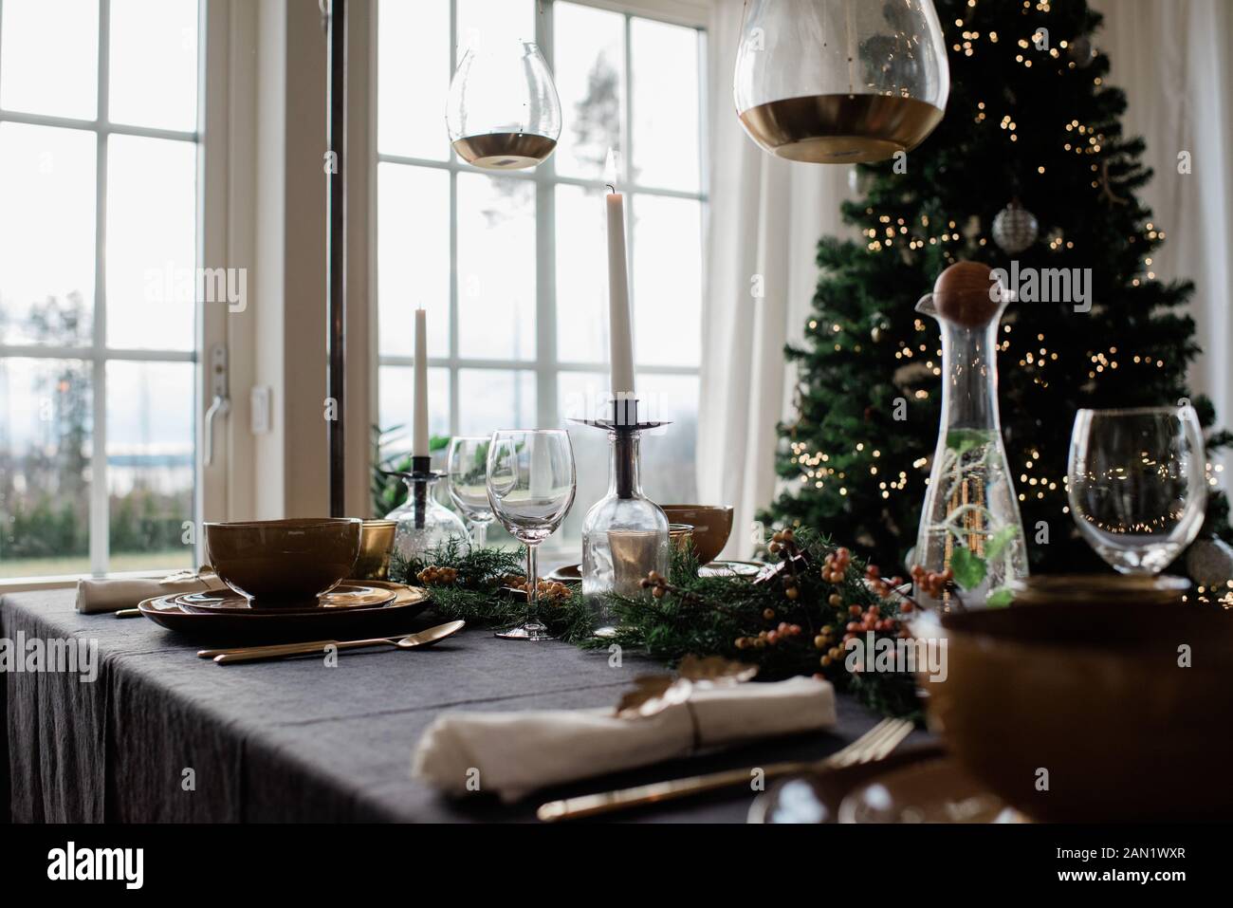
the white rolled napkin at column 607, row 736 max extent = 0.24 metres
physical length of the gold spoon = 0.20 metres
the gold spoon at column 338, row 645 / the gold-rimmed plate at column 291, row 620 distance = 0.07 metres
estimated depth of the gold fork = 0.91 metres
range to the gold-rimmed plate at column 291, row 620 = 1.32 metres
